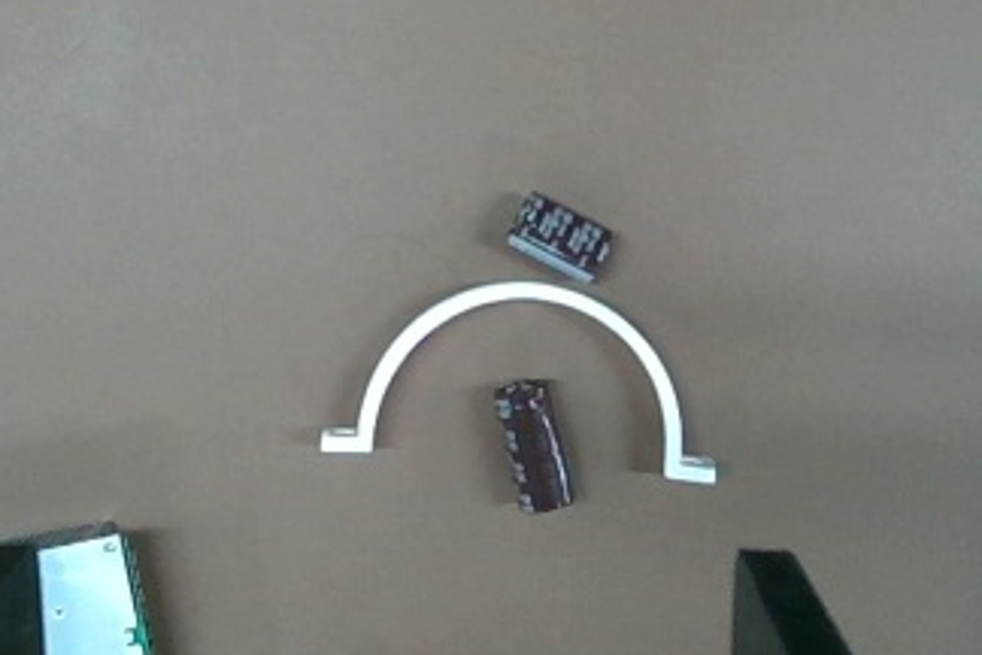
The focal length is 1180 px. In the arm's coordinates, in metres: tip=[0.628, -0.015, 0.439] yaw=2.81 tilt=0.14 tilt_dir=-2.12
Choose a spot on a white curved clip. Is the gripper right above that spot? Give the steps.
White curved clip: at (347, 438)
Spot straight below the gripper: (418, 336)
Offset right in the picture ≈ -0.038 m
Offset up in the picture ≈ -0.051 m
Picture right, in the arm's axes = (cos(yaw), sin(yaw)) = (cos(2.81), sin(2.81)) = (-0.946, 0.326)
Picture up, in the arm's axes = (-sin(yaw), cos(yaw)) = (-0.326, -0.946)
Move = offset right × picture right + offset up × picture up = -0.038 × (-0.946, 0.326) + (-0.051) × (-0.326, -0.946) = (0.053, 0.036) m
Goal = tip + move = (0.628, -0.015) + (0.053, 0.036) = (0.681, 0.021) m
Length of the move = √(0.053² + 0.036²) = 0.064 m
Lined up (within 0.02 m)? 0.064 ≥ 0.02, so no
